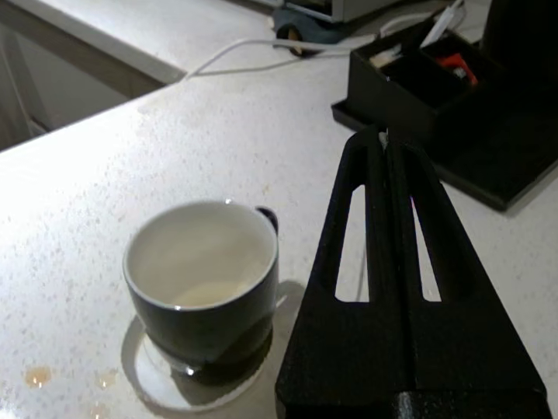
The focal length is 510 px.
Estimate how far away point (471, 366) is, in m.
0.070
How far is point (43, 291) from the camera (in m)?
0.388
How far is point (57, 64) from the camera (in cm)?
102.8
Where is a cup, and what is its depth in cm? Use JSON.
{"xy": [202, 256], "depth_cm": 34.2}
